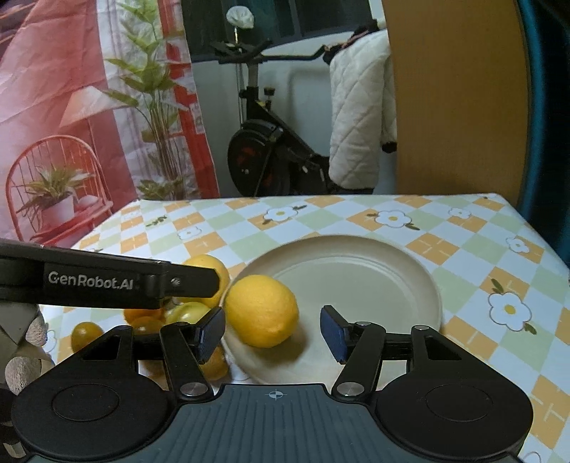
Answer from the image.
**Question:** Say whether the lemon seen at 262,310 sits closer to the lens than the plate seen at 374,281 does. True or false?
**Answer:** true

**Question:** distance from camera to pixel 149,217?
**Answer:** Around 20.5 in.

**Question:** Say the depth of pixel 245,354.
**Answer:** Its depth is about 7.8 in.

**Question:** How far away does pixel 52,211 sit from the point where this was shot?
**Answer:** 28.2 in.

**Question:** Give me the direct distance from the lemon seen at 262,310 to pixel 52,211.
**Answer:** 38.3 in

